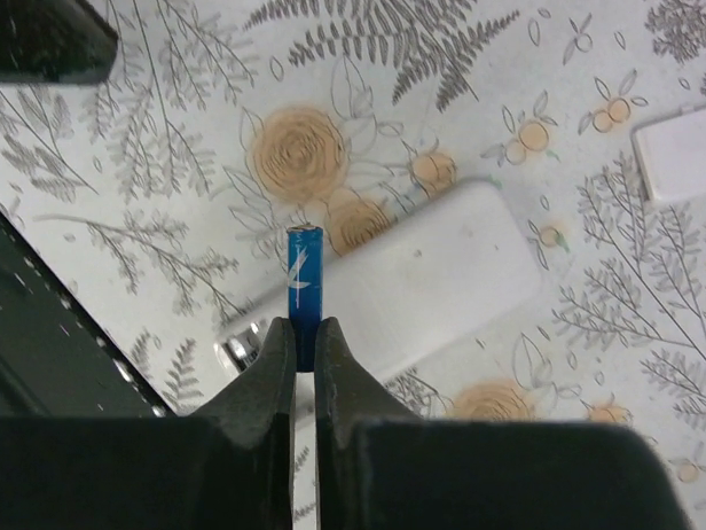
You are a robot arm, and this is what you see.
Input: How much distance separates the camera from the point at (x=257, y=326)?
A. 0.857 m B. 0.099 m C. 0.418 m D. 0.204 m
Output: D.
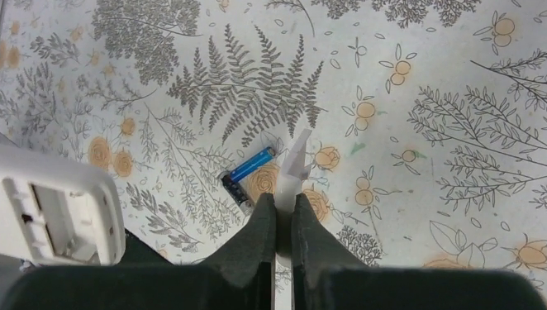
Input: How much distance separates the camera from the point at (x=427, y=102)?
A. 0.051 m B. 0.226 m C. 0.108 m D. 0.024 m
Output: B.
